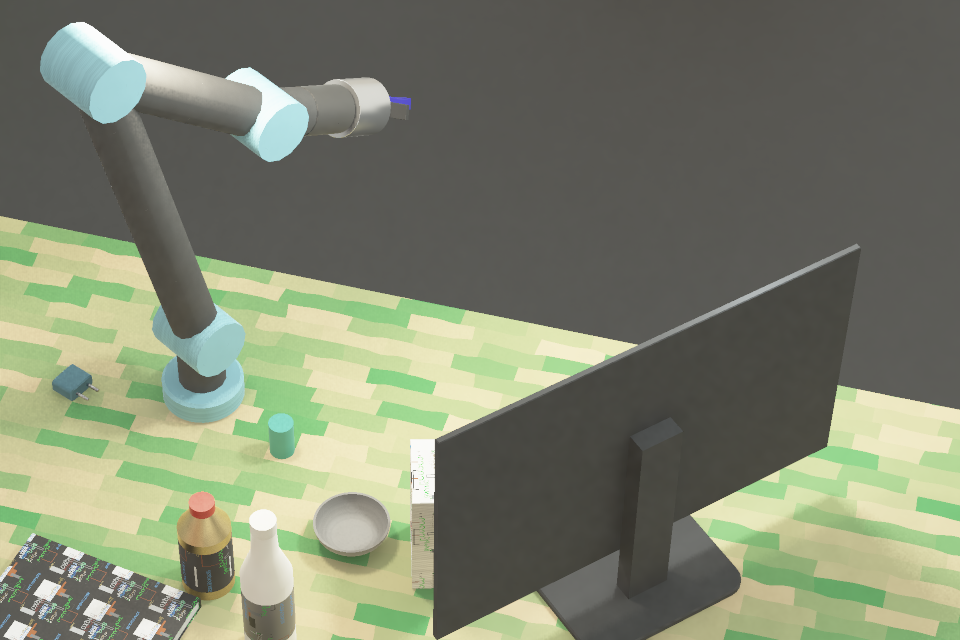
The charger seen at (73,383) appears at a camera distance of eleven feet.
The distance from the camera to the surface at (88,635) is ten feet.
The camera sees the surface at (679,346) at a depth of ten feet.
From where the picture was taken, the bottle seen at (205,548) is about ten feet away.
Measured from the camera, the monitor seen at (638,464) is ten feet away.
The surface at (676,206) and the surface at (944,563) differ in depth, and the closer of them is the surface at (944,563).
